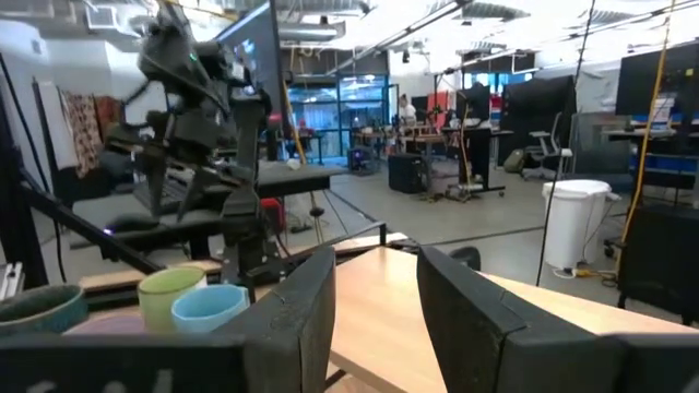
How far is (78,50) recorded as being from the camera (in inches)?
158.21

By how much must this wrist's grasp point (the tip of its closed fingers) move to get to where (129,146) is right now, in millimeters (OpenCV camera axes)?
(-278, -83, 323)

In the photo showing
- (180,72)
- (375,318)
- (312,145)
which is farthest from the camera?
(312,145)

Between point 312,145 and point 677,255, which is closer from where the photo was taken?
point 677,255

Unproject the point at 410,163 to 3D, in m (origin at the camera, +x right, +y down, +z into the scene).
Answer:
(0.902, -0.511, 5.047)

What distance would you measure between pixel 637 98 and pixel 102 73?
528.4 centimetres

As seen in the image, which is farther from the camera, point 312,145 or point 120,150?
point 312,145

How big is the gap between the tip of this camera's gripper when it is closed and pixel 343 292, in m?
0.257

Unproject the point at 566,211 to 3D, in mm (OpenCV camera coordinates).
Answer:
(1581, 88, 2525)

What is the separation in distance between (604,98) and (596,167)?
161.2cm

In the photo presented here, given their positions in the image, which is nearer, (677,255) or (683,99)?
(677,255)

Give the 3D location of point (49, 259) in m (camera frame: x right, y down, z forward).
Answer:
(-0.529, 0.107, 0.622)

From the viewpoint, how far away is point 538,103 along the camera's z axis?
16.885 feet

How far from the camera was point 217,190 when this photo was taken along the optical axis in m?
1.022

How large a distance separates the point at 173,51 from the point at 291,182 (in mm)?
730

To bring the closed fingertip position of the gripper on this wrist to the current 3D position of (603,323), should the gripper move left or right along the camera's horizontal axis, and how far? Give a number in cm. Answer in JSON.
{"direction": "right", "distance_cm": 20.3}

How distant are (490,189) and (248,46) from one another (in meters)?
4.426

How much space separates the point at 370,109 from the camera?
5578 mm

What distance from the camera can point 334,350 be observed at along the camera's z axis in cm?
26.8

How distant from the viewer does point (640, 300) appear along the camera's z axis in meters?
2.061

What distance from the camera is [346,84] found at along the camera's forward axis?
5.434m

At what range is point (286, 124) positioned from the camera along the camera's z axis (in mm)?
1113

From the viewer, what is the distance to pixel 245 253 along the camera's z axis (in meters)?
0.707

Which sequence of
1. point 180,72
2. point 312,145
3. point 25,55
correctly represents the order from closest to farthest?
point 180,72
point 25,55
point 312,145

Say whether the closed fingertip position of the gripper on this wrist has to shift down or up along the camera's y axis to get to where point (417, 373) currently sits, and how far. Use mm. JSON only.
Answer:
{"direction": "down", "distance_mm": 102}

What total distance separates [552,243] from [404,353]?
2863 millimetres

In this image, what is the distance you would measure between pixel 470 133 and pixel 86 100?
4.767m
